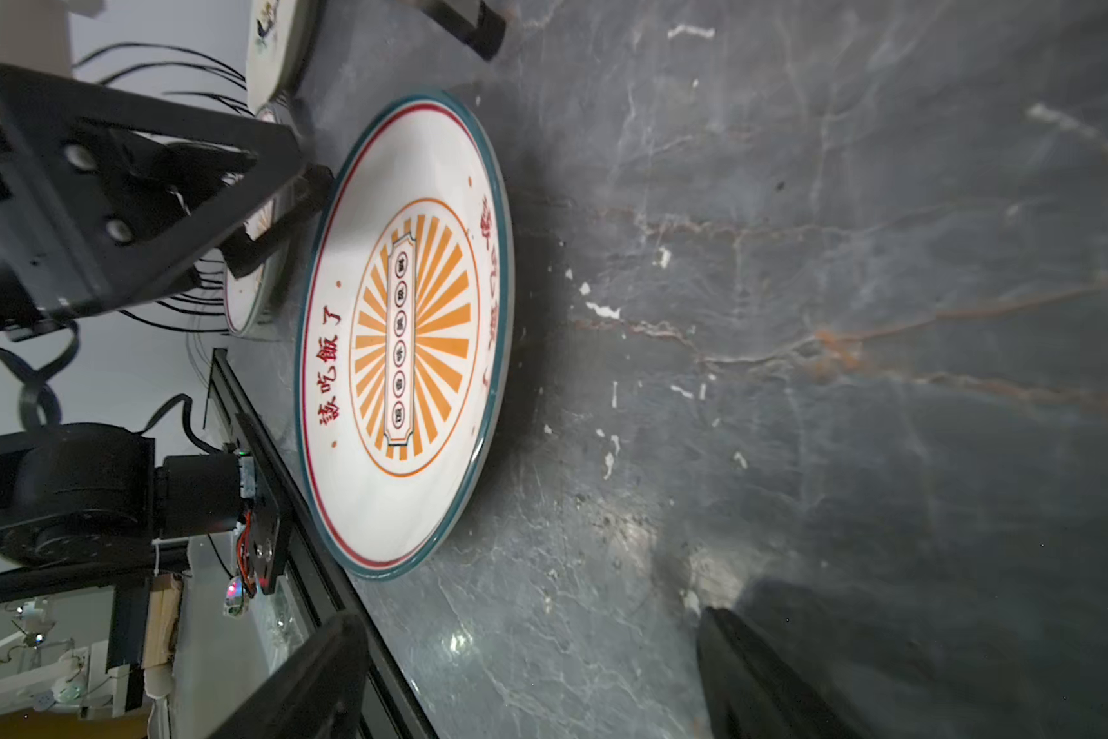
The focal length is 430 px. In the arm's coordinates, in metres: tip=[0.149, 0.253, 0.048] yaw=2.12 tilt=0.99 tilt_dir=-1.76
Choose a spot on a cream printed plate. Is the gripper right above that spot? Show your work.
Cream printed plate: pixel (408, 310)
Where the gripper would land: (627, 591)
Gap right in the image ~ -0.108 m
Gap up in the image ~ 0.097 m
Image right, in the arm's axes = (cos(yaw), sin(yaw)) = (cos(2.12), sin(2.12)) = (-0.522, 0.853)
Image up, in the arm's axes = (-sin(yaw), cos(yaw)) = (-0.853, -0.522)
Move = gap right * image right + gap up * image up = -0.108 * (-0.522, 0.853) + 0.097 * (-0.853, -0.522) = (-0.026, -0.143) m
Target = tip + move = (0.149, 0.253) + (-0.026, -0.143) = (0.123, 0.110) m
Distance to move = sqrt((-0.026)**2 + (-0.143)**2) = 0.145 m
Lined up (within 0.02 m)? 0.145 >= 0.02, so no
